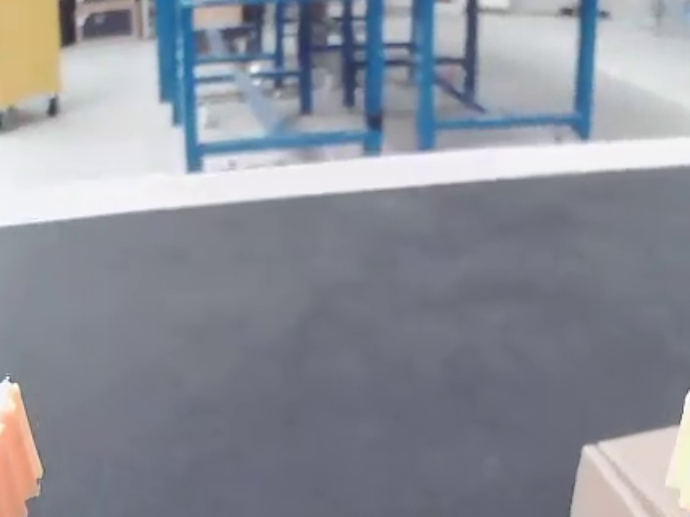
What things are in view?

A dark flat surface with a pale edge, blue metal frames, a yellow object on wheels, part of a cardboard box, and orange and pale yellow gripper tips.

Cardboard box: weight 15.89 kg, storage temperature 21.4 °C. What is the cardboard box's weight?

15.89 kg

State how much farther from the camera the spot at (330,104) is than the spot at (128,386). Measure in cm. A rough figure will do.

369 cm.

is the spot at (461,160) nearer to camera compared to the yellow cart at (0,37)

Yes.

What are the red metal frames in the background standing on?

The frames are blue, and stand on a pale floor.

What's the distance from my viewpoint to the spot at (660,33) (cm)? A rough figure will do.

674 cm.

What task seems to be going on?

Possibly handling a cardboard box

